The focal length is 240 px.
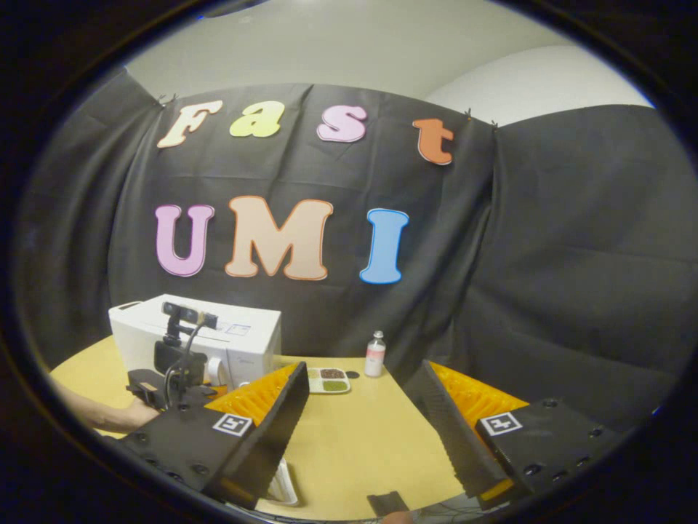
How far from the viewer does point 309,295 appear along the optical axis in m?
0.81

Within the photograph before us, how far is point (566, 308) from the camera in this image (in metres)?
0.45

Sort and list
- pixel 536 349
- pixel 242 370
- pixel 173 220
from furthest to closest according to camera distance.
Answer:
pixel 173 220 > pixel 536 349 > pixel 242 370

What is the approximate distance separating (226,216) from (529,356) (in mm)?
1184

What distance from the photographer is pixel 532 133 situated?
616 millimetres

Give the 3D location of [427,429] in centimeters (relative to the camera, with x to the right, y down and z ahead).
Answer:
(19.2, 49.8, 43.4)

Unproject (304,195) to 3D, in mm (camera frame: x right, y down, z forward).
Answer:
(-162, -268, 790)

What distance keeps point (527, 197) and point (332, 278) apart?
82.5cm

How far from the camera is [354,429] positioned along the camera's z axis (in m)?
0.44

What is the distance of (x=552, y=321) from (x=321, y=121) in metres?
1.17

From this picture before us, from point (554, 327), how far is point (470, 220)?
1.977ft

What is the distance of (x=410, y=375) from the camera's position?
950mm

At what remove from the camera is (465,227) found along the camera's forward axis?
886 millimetres

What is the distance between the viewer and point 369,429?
0.44 metres

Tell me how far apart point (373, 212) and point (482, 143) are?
2.289 feet

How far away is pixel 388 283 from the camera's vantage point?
0.87 m

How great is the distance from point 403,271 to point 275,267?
48.0cm

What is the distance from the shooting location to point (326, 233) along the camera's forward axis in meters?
0.81

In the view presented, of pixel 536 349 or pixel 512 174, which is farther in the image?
pixel 512 174

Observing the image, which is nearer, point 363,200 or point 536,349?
point 536,349

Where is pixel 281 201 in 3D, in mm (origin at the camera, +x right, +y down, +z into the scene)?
(-241, -240, 778)

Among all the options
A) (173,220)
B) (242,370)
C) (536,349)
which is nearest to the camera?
(242,370)

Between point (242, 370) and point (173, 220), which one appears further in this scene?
point (173, 220)
